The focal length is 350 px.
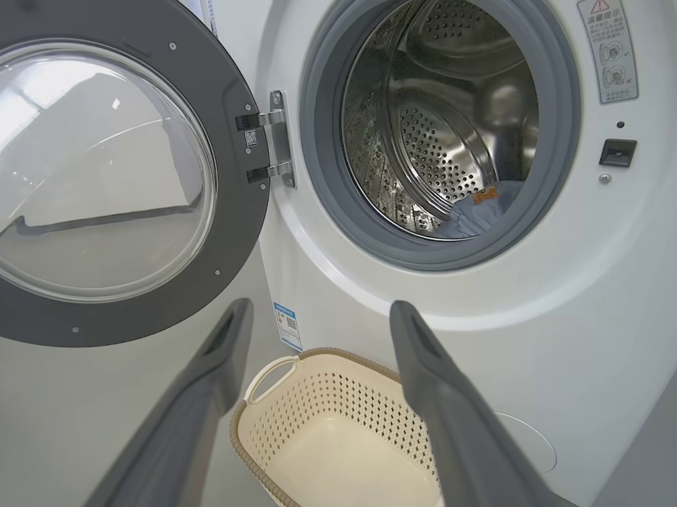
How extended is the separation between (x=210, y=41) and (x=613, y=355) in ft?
1.766

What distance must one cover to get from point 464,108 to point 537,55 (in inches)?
15.16

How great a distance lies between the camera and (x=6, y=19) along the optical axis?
0.291 m

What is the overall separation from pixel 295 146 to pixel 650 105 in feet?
1.239

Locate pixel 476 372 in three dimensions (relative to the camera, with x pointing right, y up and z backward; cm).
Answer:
(17.2, -14.9, -45.1)

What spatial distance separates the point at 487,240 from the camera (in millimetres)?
391

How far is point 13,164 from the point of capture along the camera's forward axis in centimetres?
30.9

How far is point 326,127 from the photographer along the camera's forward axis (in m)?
0.487

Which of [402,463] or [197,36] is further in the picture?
[402,463]

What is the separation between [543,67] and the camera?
291mm

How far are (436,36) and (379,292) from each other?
44.7cm

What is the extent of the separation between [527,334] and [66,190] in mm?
513

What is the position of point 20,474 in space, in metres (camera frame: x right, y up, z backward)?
(-0.533, -0.374, -0.524)

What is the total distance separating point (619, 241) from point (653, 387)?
0.141 m

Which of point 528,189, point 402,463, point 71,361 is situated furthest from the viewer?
point 71,361

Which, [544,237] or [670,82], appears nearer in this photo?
[670,82]

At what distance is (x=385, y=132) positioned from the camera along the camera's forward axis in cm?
70.1

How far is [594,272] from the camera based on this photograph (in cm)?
32.9

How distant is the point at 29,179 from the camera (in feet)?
1.044

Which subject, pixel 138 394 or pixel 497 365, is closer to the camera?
pixel 497 365

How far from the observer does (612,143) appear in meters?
0.289

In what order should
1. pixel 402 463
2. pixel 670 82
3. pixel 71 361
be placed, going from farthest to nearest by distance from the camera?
1. pixel 71 361
2. pixel 402 463
3. pixel 670 82

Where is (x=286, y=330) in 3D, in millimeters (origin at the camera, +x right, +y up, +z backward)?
(-108, -161, -724)
